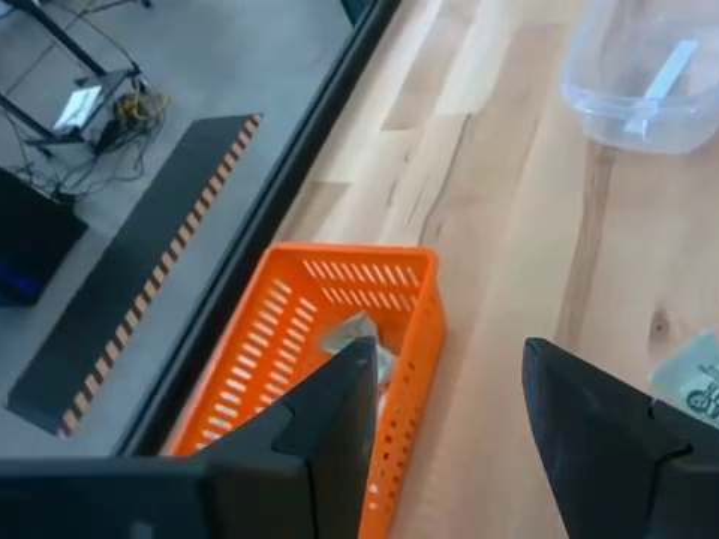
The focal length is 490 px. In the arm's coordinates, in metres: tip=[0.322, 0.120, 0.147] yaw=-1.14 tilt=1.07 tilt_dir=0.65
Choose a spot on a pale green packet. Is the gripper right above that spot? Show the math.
Pale green packet: pixel (704, 381)
Spot straight below the gripper: (550, 505)
Gap right in the image ~ 0.072 m
Gap up in the image ~ 0.035 m
Image right, in the arm's axes = (cos(yaw), sin(yaw)) = (cos(-1.14), sin(-1.14)) = (0.418, -0.909)
Image up, in the arm's axes = (-sin(yaw), cos(yaw)) = (0.909, 0.418)
Move = gap right * image right + gap up * image up = 0.072 * (0.418, -0.909) + 0.035 * (0.909, 0.418) = (0.062, -0.051) m
New position = tip + move = (0.322, 0.120) + (0.062, -0.051) = (0.384, 0.069) m
Distance to move = sqrt(0.062**2 + (-0.051)**2) = 0.080 m
Lined up (within 0.02 m)? 0.080 >= 0.02, so no
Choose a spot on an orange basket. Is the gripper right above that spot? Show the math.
Orange basket: pixel (318, 283)
Spot straight below the gripper: (550, 505)
Gap right in the image ~ -0.112 m
Gap up in the image ~ 0.128 m
Image right, in the arm's axes = (cos(yaw), sin(yaw)) = (cos(-1.14), sin(-1.14)) = (0.418, -0.909)
Image up, in the arm's axes = (-sin(yaw), cos(yaw)) = (0.909, 0.418)
Move = gap right * image right + gap up * image up = -0.112 * (0.418, -0.909) + 0.128 * (0.909, 0.418) = (0.070, 0.155) m
New position = tip + move = (0.322, 0.120) + (0.070, 0.155) = (0.392, 0.275) m
Distance to move = sqrt(0.070**2 + 0.155**2) = 0.170 m
Lined up (within 0.02 m)? 0.170 >= 0.02, so no
